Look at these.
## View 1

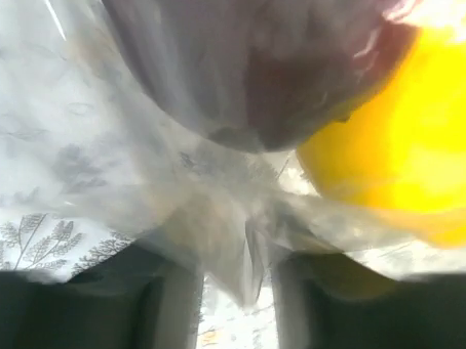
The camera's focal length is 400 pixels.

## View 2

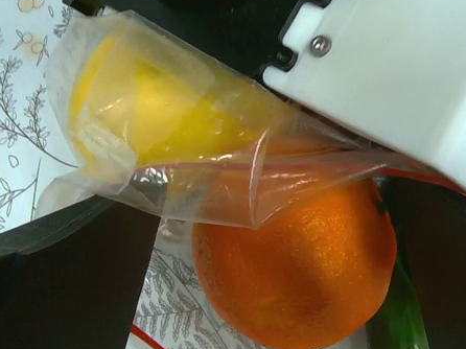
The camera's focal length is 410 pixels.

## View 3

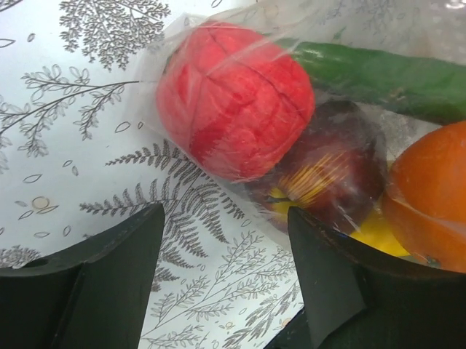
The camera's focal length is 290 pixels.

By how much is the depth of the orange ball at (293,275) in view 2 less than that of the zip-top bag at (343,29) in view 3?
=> 52 mm
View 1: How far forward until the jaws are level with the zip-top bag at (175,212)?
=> 12 mm
